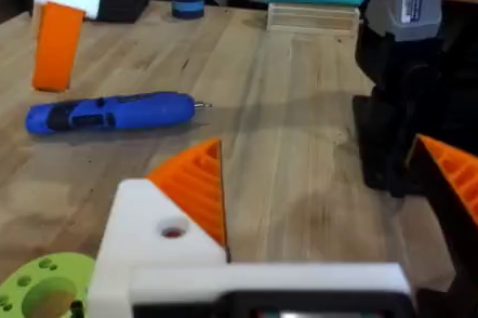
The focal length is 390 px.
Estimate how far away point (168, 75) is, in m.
0.64
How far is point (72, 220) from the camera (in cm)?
38.0
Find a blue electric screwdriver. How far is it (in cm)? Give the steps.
Position in the image: (154, 110)
Edges: (25, 122), (210, 105)
Size in pixels = √((210 − 25)² + (122 − 105)²) = 186 px
True size ≈ 23.2 cm
Depth = focal length × true size ÷ size in pixels = 390 × 23.2 ÷ 186 = 48.6 cm
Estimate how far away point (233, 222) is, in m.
0.39
